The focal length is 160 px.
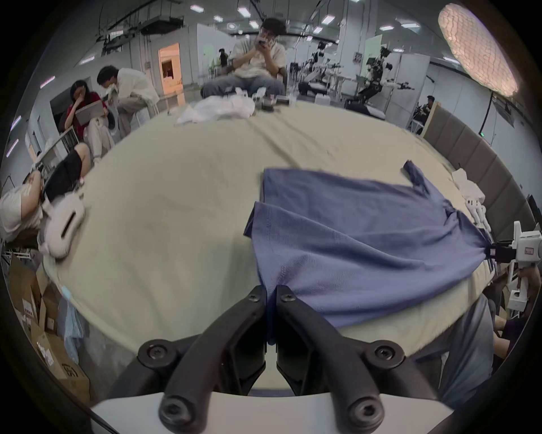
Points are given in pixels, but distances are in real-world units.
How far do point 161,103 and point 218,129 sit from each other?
207.83 inches

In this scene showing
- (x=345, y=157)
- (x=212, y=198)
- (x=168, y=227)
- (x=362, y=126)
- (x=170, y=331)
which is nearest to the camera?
(x=170, y=331)

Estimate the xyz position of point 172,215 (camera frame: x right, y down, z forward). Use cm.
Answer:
(-17.1, -0.3, 24.3)

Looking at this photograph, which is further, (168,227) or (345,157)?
(345,157)

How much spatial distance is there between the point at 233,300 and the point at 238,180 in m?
0.217

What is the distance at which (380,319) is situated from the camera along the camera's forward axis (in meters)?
0.153

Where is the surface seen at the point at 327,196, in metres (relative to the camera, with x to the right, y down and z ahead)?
(0.098, -0.036, 0.267)

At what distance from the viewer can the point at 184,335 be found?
139 millimetres

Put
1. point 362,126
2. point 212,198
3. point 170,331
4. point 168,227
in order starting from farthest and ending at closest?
point 362,126, point 212,198, point 168,227, point 170,331

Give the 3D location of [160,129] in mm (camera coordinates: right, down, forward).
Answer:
(-478, -379, 513)

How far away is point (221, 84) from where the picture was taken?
0.820 metres

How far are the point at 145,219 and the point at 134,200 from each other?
8.0 cm

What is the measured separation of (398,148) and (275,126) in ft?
1.817

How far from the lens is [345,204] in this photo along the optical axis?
0.258m

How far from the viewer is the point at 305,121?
1.801ft

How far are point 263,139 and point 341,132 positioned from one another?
0.320m

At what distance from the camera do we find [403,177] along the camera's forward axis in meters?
0.375

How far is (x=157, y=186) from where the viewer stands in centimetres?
28.7

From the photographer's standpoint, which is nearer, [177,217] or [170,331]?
[170,331]

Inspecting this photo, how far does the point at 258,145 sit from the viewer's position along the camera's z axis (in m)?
0.395

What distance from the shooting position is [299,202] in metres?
0.256

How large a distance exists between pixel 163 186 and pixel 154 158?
16.2cm

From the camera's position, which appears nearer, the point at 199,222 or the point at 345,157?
the point at 199,222
